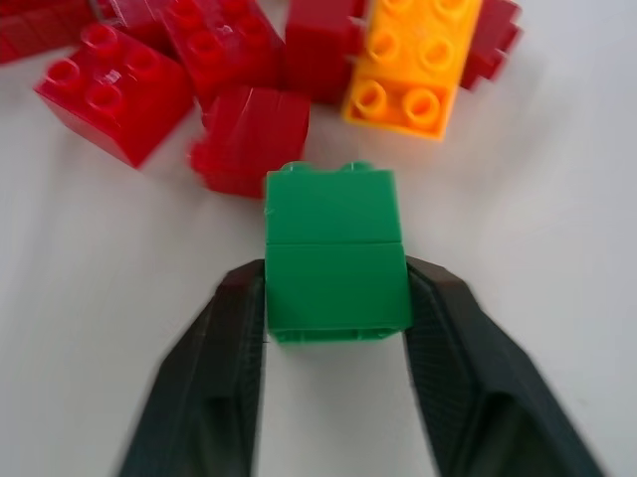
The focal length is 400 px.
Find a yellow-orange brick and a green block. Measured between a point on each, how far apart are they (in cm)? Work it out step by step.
Yellow-orange brick: pixel (408, 72), depth ~ 12.7 cm
Green block: pixel (336, 292), depth ~ 8.6 cm
Gap in the image plane ~ 7.1 cm
Depth gap = 12.7 - 8.6 = 4.1 cm
Total distance = sqrt(gap in the image plane**2 + depth gap**2) = sqrt(7.1**2 + 4.1**2) = 8.2 cm
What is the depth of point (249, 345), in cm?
6.7
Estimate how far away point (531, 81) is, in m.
0.155
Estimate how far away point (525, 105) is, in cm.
15.1
